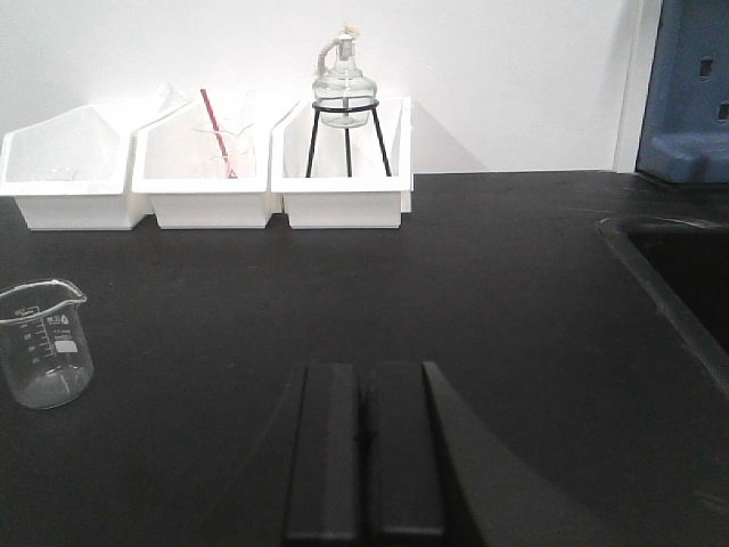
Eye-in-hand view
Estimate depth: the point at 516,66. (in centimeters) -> About 76.8 cm.
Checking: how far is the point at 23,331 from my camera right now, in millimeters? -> About 365 mm.
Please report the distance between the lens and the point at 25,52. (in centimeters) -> About 80.6 cm.
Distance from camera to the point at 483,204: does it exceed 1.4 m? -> No.
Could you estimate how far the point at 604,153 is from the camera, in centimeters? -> About 81.2 cm.
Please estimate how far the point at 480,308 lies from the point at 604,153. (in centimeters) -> About 44.9 cm.
